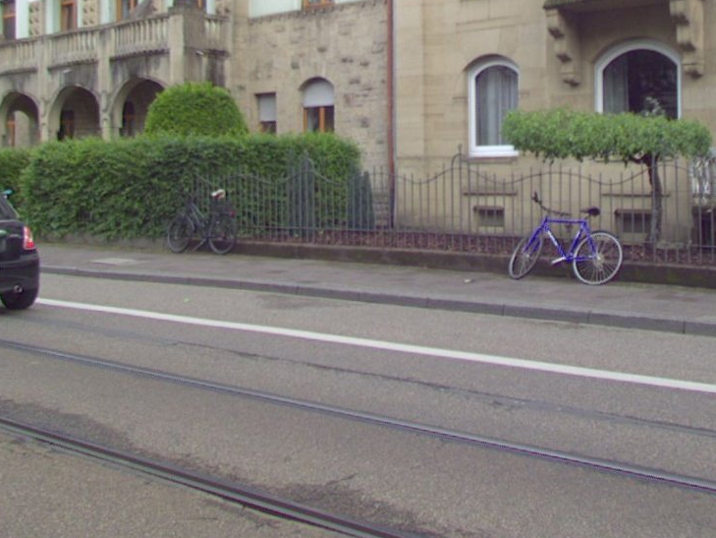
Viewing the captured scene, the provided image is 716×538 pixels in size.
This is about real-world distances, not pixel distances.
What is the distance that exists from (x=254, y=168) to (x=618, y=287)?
9095mm

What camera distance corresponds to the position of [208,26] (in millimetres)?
24395

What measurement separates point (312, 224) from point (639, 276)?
7.51 m

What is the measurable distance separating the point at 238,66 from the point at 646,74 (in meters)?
10.2

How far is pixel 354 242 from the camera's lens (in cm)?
1578

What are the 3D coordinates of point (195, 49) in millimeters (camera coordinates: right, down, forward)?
(-3990, -5247, 23999)

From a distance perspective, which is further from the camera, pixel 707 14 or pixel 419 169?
pixel 419 169

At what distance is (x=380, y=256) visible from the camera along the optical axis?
1457 cm

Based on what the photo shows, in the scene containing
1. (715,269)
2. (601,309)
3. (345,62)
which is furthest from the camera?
(345,62)

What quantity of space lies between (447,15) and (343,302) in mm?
11008

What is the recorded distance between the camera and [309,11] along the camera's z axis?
2346 centimetres

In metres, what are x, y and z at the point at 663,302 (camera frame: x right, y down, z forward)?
(3.25, 0.35, 10.37)

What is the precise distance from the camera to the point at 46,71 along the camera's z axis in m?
27.8

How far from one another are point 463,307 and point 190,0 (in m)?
15.6

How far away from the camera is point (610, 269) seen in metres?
12.0

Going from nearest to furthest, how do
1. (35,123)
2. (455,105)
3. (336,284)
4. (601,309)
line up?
(601,309) < (336,284) < (455,105) < (35,123)

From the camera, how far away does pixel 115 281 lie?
46.7 feet

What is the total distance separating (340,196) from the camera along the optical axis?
20.5 metres

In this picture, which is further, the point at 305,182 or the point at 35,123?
the point at 35,123

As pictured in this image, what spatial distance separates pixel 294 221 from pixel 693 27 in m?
7.77

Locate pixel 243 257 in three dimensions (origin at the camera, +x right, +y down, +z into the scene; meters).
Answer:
(-1.88, -0.21, 16.38)

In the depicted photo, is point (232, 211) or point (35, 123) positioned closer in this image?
point (232, 211)

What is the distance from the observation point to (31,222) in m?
9.77
